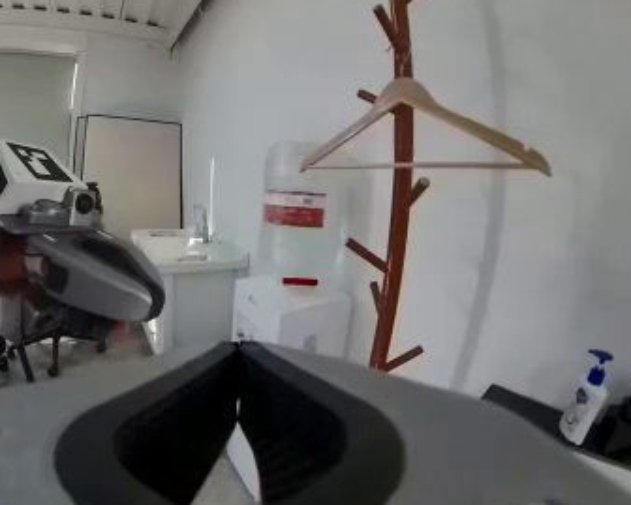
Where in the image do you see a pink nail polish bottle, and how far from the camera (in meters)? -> Can't see any pink nail polish bottle.
